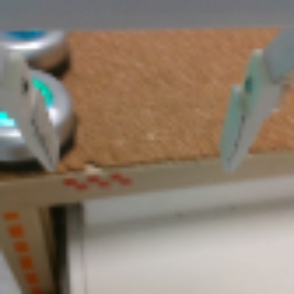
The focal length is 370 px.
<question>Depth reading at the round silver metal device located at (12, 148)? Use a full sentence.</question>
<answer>The round silver metal device located at (12, 148) has a depth from the camera of 222 mm.</answer>
